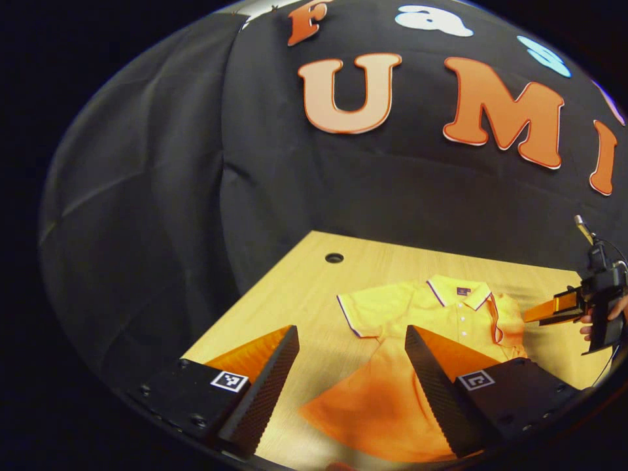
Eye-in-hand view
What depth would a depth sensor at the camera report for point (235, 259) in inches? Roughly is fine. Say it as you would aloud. Thirty inches
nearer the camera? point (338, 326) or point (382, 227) Point (338, 326)
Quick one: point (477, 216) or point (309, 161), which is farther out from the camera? Point (309, 161)
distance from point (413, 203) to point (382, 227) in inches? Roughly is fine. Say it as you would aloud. Five inches
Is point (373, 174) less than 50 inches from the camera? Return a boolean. True
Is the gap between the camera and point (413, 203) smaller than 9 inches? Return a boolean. False
